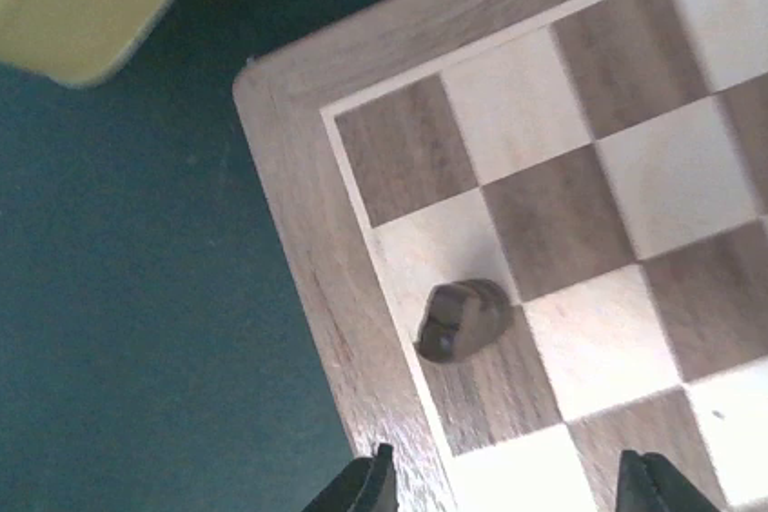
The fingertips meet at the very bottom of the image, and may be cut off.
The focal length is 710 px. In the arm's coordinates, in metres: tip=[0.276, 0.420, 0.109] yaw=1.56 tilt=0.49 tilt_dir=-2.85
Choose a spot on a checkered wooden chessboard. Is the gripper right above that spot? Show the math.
Checkered wooden chessboard: pixel (761, 180)
Going straight down, the gripper lands at: (555, 388)
Error right in the image ≈ 0.047 m
Error up in the image ≈ 0.050 m
Image right, in the arm's axes = (cos(yaw), sin(yaw)) = (cos(1.56), sin(1.56)) = (0.011, 1.000)
Image up, in the arm's axes = (-sin(yaw), cos(yaw)) = (-1.000, 0.011)
Move = error right * image right + error up * image up = 0.047 * (0.011, 1.000) + 0.050 * (-1.000, 0.011) = (-0.049, 0.048) m
New position = tip + move = (0.276, 0.420) + (-0.049, 0.048) = (0.227, 0.468) m
Length of the move = sqrt((-0.049)^2 + 0.048^2) = 0.069 m
Lined up (within 0.02 m)? 0.069 >= 0.02, so no
